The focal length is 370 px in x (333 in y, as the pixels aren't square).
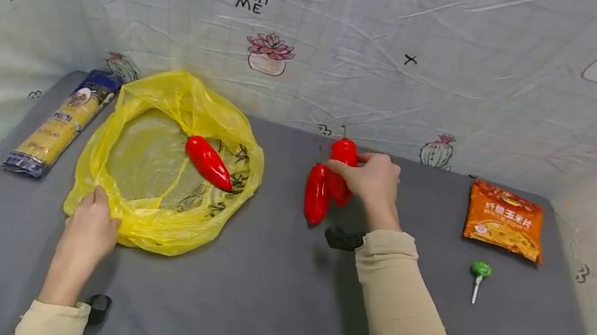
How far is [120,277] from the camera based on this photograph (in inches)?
19.20

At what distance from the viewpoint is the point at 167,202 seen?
1.924 feet

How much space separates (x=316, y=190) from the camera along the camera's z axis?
650 millimetres

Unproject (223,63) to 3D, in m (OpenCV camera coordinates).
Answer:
(-0.137, -0.209, 0.683)

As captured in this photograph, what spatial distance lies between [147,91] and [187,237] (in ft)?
1.042

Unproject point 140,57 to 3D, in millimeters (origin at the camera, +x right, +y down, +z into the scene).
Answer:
(-293, -229, 678)

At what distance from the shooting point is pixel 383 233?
479 mm

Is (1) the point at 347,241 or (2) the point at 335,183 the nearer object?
(1) the point at 347,241

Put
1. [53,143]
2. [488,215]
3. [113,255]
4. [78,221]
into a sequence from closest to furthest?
[78,221], [113,255], [53,143], [488,215]

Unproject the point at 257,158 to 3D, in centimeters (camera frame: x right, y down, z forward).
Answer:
(-6.9, -1.7, 62.5)

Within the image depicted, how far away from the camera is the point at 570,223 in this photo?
0.756 metres

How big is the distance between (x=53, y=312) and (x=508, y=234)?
717mm

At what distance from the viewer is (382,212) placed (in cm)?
50.2

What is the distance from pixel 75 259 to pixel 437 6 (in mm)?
582

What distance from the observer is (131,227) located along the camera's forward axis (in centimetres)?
50.6

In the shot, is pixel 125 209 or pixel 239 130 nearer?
pixel 125 209

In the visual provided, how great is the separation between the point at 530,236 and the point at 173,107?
689 millimetres

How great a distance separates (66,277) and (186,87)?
17.54 inches

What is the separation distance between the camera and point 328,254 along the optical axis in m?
0.618

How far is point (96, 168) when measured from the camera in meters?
0.563

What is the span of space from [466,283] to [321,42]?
486mm

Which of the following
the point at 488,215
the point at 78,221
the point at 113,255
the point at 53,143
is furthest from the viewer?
the point at 488,215
